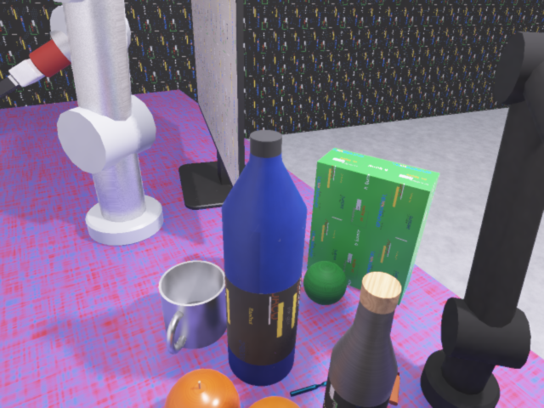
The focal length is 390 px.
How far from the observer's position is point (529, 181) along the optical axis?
14.05 inches

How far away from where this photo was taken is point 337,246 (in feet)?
2.025

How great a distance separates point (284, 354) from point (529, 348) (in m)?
0.256

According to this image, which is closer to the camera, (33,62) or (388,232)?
(388,232)

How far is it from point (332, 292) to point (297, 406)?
0.196m

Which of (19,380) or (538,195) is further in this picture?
(19,380)

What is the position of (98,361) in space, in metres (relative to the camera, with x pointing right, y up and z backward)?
(-0.226, -0.205, -0.504)

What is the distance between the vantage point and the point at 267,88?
280.2 cm

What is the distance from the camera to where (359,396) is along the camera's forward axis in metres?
0.335

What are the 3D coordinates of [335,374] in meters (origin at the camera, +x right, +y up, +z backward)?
(0.057, -0.152, -0.347)

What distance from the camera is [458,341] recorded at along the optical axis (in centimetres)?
39.8

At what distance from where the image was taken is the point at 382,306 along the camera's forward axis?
0.299 meters

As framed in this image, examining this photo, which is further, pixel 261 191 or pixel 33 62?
pixel 33 62

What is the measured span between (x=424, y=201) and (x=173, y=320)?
355 mm

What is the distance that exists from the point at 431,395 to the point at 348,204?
0.264 meters

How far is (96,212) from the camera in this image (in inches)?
29.28

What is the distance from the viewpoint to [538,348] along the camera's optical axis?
1341 mm

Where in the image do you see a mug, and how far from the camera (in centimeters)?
(195,317), 49.5 centimeters

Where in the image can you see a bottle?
(263, 263)
